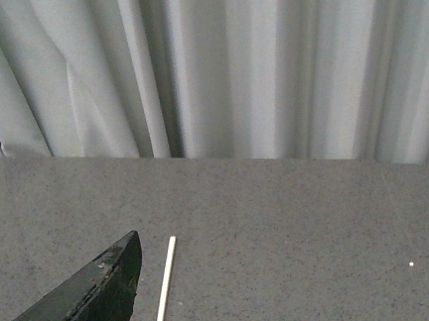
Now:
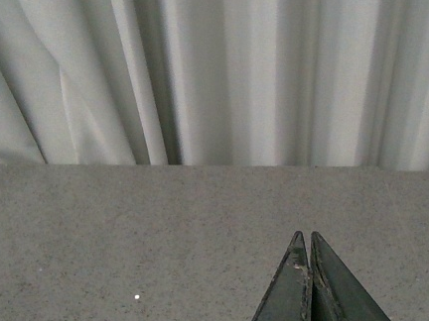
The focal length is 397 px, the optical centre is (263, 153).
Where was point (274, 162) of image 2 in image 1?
[274, 155]
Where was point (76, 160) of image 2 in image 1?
[82, 153]
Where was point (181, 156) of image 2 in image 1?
[184, 149]
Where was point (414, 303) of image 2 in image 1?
[407, 285]
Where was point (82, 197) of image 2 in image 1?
[88, 188]
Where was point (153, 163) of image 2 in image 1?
[156, 156]
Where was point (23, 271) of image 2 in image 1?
[33, 256]
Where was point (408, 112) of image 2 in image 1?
[404, 106]
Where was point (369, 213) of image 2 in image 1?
[366, 203]
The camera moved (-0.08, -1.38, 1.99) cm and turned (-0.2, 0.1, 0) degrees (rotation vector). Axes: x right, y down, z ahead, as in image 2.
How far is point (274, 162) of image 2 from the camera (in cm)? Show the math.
In image 1: (274, 155)
Lens distortion: small
With the camera's turn undone = (274, 155) rotated by (0.2, -0.1, 0) degrees = (273, 154)
Shift in y = 154 - 162 = -8 px, too small to triangulate
Estimated depth ≈ 66.7 cm
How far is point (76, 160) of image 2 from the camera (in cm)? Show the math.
In image 1: (82, 153)
Lens distortion: small
With the camera's turn undone = (82, 153) rotated by (0.2, -0.1, 0) degrees = (81, 152)
Shift in y = 152 - 160 = -8 px, too small to triangulate
Estimated depth ≈ 67.0 cm
